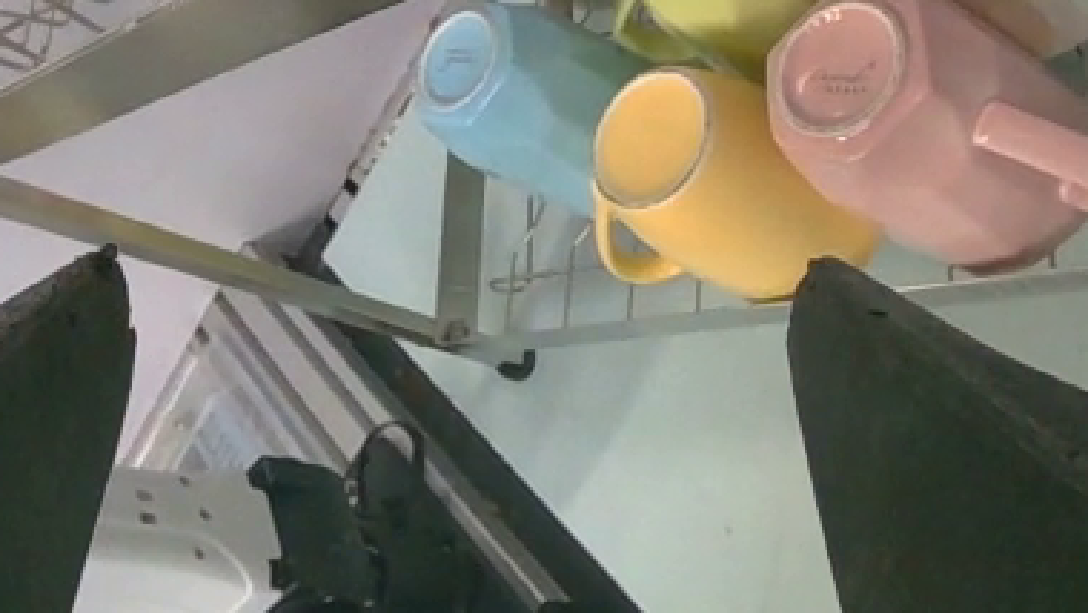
If the yellow mug seen at (700, 181) and the pink mug seen at (937, 136) were both pushed rightward across the camera's view, which of the yellow mug seen at (700, 181) or the pink mug seen at (937, 136) would be in the lead?
The pink mug
Should a centred tool travel towards or away from the left side of the frame to grab the pink mug seen at (937, 136)?
Away from
